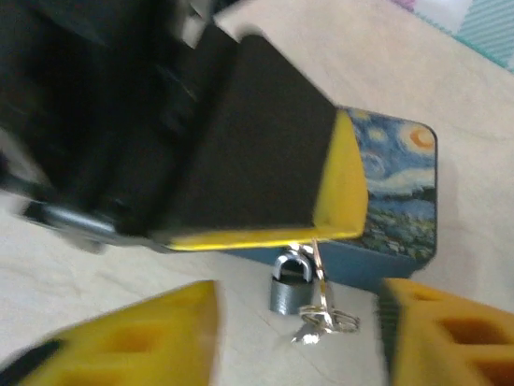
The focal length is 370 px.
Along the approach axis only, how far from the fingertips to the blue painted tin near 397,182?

Estimated 0.170 m.

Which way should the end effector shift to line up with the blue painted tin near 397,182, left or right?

I'm going with right.

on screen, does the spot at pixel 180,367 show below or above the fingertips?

In the image, the spot at pixel 180,367 is below the fingertips.

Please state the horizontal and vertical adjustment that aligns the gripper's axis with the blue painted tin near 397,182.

In gripper coordinates, pointing the fingers straight at the blue painted tin near 397,182 calls for a shift of 0.074 m to the right and 0.061 m down.

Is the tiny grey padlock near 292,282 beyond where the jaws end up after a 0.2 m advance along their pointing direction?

no

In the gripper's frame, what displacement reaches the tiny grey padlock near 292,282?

Move the gripper 0.004 m to the left, 0.124 m down and 0.133 m forward.

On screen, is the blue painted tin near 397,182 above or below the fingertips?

In the image, the blue painted tin near 397,182 is above the fingertips.

